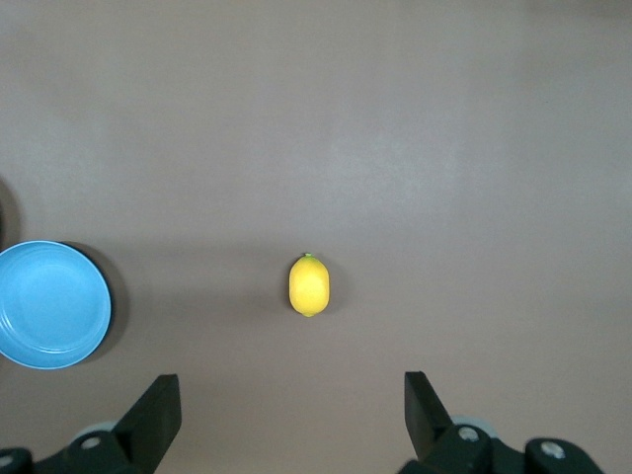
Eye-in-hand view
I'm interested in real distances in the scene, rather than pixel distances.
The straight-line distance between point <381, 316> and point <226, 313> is 9.7 inches.
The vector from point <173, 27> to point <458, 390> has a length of 28.3 inches.
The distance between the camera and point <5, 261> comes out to 22.4 inches.
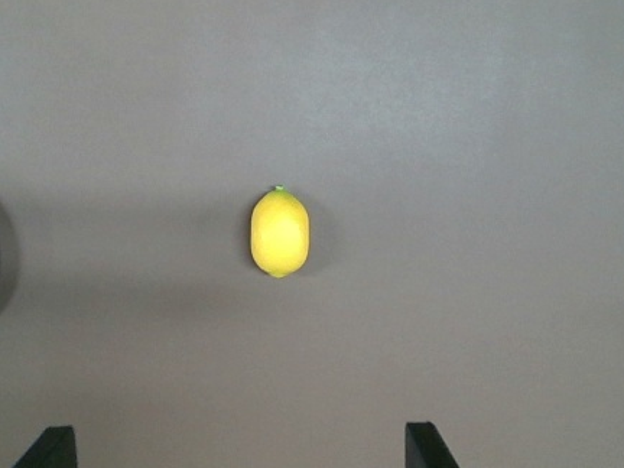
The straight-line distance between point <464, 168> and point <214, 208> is 10.7 inches.
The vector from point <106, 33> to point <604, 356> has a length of 25.6 inches.
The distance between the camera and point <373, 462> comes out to 25.9 inches.
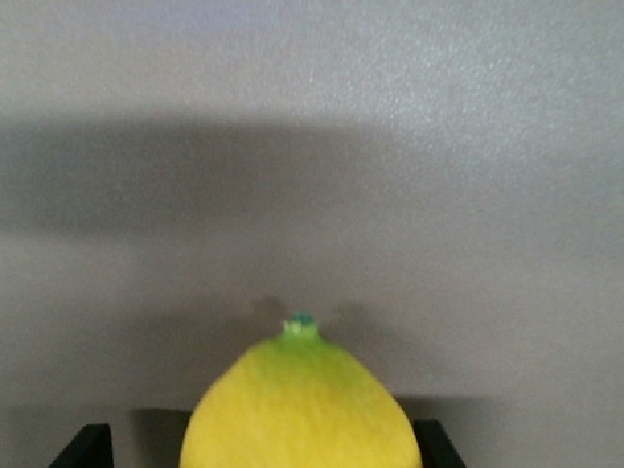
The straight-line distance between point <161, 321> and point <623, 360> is 5.2 inches.
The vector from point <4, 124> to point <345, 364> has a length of 4.3 inches.
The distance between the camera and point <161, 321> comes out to 5.7 inches.
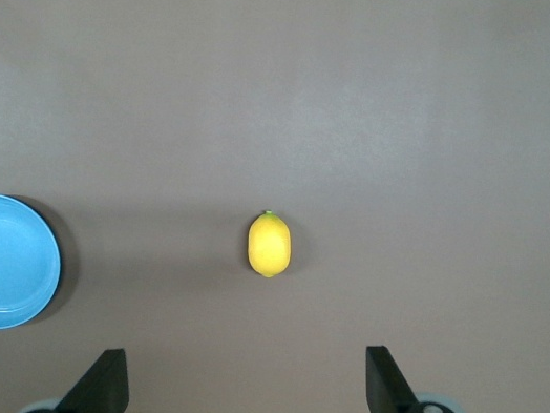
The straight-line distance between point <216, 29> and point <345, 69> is 7.6 inches.
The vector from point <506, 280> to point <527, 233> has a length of 3.0 inches.
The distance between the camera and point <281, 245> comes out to 21.7 inches.
